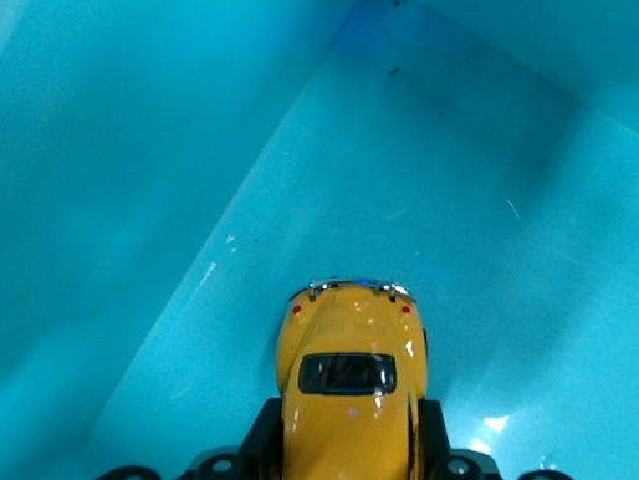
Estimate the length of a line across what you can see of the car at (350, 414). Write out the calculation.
Real size ≈ 3.9 cm
Endpoints: (282, 414), (419, 414)
Apparent size = 419 − 282 = 137 px
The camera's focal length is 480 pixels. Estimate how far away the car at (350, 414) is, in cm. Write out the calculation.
Depth = focal length × real size ÷ apparent size = 480 × 3.9 ÷ 137 = 13.7 cm
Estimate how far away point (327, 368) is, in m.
0.136
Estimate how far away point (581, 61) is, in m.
0.156
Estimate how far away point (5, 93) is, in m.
0.088
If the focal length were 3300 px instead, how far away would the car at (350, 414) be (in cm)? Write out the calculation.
Depth = focal length × real size ÷ apparent size = 3300 × 3.9 ÷ 137 = 93.9 cm
